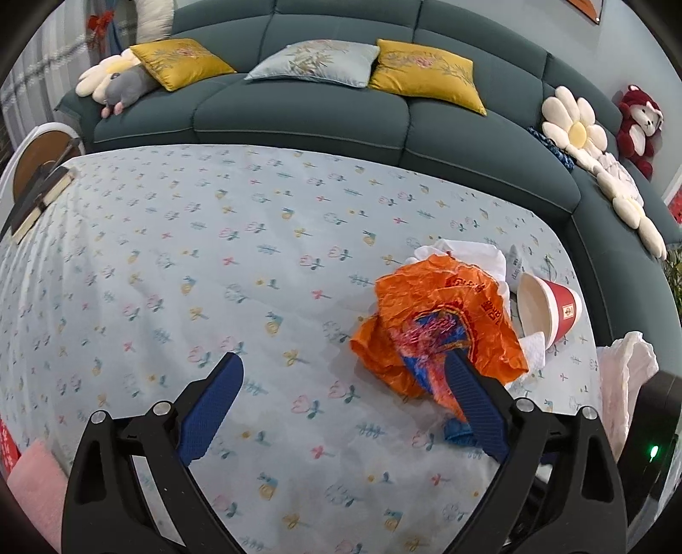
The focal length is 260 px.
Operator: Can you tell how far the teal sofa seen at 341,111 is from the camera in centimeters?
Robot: around 65 cm
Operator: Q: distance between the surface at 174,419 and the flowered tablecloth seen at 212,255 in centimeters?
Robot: around 21 cm
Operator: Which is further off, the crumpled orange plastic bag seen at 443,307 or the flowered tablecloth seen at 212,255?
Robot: the flowered tablecloth
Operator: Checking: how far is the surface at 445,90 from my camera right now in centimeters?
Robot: around 68 cm
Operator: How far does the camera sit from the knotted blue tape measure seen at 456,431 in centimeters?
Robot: around 17 cm
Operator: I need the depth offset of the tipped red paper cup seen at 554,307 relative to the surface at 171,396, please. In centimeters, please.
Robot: around 3 cm
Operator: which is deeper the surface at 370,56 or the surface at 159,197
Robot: the surface at 370,56
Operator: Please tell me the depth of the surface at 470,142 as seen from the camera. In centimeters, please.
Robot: around 64 cm
